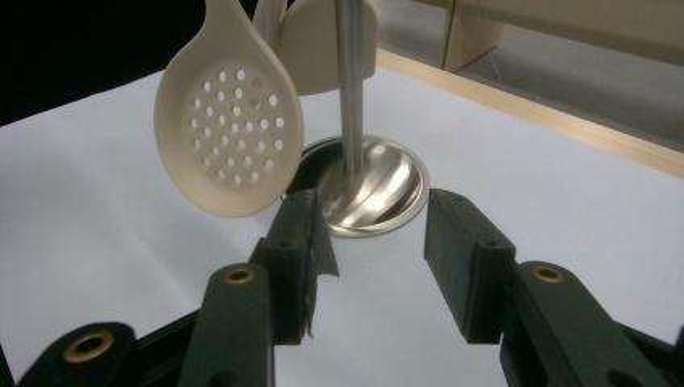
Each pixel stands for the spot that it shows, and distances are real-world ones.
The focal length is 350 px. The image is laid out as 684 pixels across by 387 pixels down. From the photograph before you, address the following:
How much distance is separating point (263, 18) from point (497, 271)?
0.237m

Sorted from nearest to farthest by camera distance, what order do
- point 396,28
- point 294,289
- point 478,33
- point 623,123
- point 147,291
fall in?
point 294,289
point 147,291
point 623,123
point 478,33
point 396,28

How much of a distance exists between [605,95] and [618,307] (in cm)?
205.7

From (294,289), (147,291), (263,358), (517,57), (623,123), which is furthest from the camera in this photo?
(517,57)

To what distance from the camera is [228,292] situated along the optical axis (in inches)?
2.51

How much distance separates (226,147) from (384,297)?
155mm

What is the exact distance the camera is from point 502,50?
2131 mm

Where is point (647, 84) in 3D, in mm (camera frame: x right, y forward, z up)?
(1662, 1891, 592)

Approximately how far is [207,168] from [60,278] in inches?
6.53

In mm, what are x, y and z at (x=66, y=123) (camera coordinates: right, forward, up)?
(-340, 430, 87)

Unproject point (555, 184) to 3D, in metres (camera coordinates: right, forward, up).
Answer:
(0.212, 0.346, 0.009)

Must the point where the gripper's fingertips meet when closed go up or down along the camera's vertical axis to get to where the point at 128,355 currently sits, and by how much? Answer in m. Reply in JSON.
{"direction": "down", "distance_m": 0.019}

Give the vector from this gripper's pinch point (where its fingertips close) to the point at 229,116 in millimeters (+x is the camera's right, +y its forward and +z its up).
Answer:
(-79, 107, 55)

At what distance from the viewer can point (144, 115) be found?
1.453ft

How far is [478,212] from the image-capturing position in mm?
87

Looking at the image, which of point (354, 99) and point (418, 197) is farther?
point (418, 197)

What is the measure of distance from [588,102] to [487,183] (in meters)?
1.868

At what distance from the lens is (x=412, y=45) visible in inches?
84.09

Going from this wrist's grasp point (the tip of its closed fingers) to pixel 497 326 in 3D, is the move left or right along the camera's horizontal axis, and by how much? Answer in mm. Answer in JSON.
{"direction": "right", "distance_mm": 26}

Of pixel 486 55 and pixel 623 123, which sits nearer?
pixel 623 123

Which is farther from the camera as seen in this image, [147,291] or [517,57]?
[517,57]

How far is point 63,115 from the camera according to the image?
444 mm

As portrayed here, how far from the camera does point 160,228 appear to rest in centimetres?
31.3

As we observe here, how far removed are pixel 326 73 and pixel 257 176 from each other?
0.138 m

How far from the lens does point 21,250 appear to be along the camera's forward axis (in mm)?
297

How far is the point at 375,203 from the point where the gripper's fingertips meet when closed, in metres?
0.211

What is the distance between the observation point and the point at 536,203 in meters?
0.327
